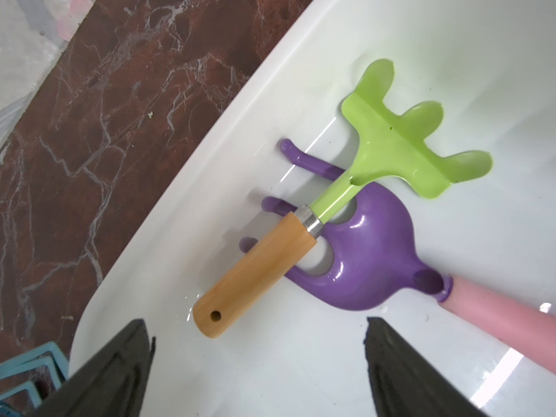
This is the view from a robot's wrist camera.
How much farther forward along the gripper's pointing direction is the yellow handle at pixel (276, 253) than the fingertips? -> 1.9 inches
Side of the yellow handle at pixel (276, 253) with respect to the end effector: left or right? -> Right
